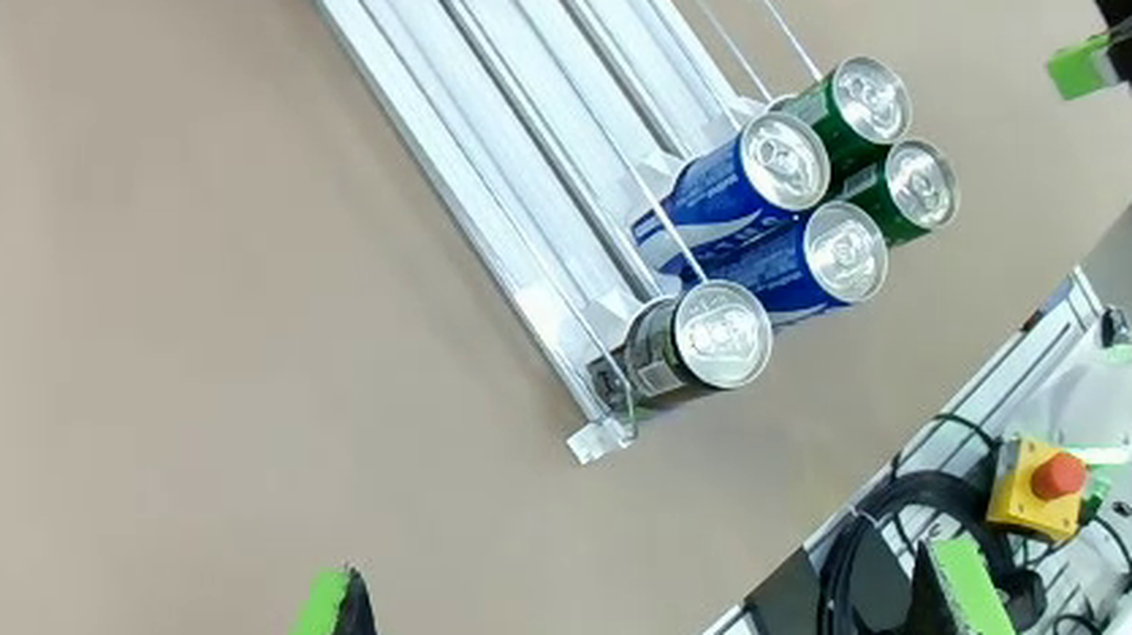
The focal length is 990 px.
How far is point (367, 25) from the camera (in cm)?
56.0
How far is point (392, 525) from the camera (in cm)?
51.0
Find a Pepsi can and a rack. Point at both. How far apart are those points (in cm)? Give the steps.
Pepsi can: pixel (737, 194), depth ≈ 48.3 cm
Rack: pixel (519, 39), depth ≈ 59.5 cm
Offset across the image ≈ 15.8 cm
Depth offset = 59.5 − 48.3 = 11.2 cm
Distance = √(offset across the image² + depth offset²) = √(15.8² + 11.2²) = 19.4 cm
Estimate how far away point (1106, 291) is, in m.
2.096
